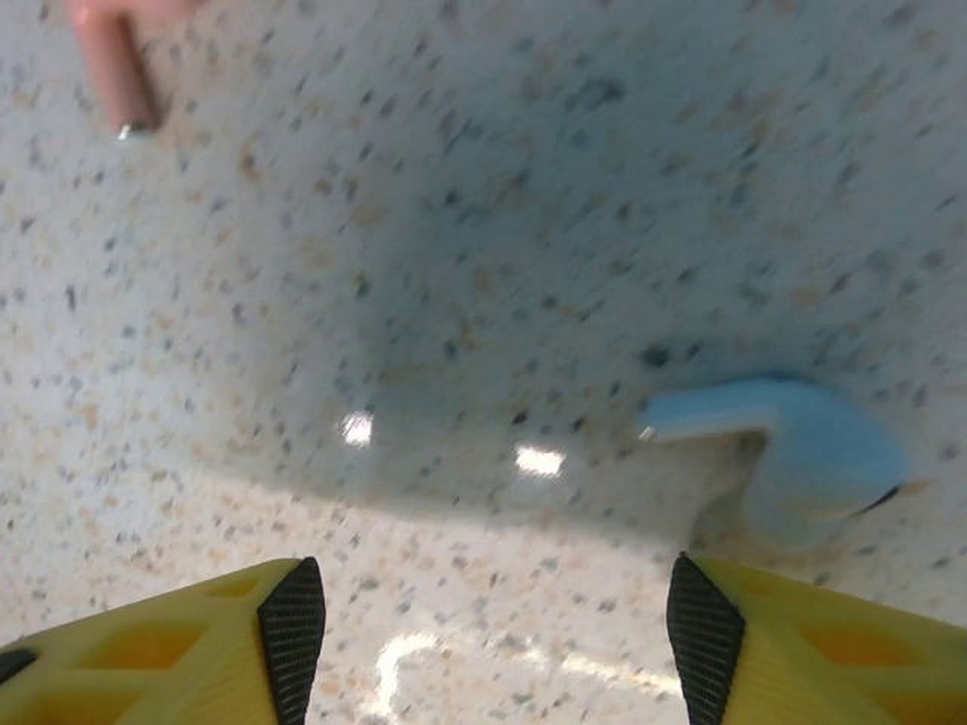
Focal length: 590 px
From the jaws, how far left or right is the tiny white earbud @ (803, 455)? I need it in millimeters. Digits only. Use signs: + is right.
45
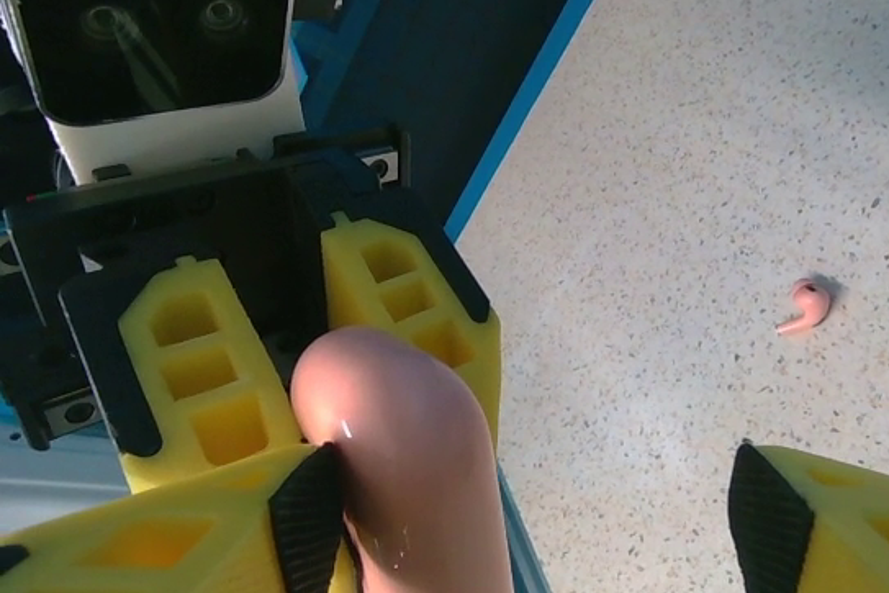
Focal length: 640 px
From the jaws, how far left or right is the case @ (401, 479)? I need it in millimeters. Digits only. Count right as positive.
-18
